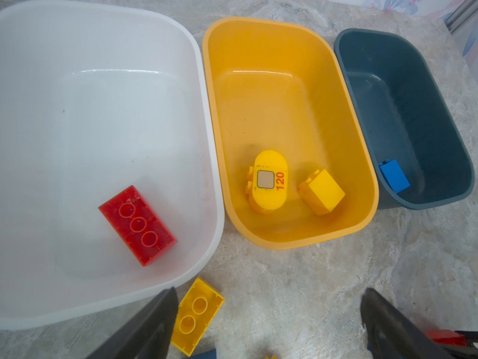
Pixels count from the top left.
Query: Left or right: which way must the jaws travel to line up with the red lego at pixel (127,211)? Reply in plain English.
Result: Looks like left.
Query: Before grasping the yellow lego at pixel (320,191), does the gripper need to go left? Return a boolean.
Result: False
Query: Is the white tub at pixel (99,122) less than 5.2 inches from where the fingers end? Return a boolean.
Result: False
Query: distance from camera to the yellow lego at pixel (320,191)? Roughly is fine. Reply in plain English.
Result: Its depth is about 9 inches.
Query: Measured only along the gripper's pointing direction, how far away from the fingertips is the red lego at pixel (127,211)? Roughly is fine. Reply in plain English.
Result: The red lego at pixel (127,211): 4 inches.
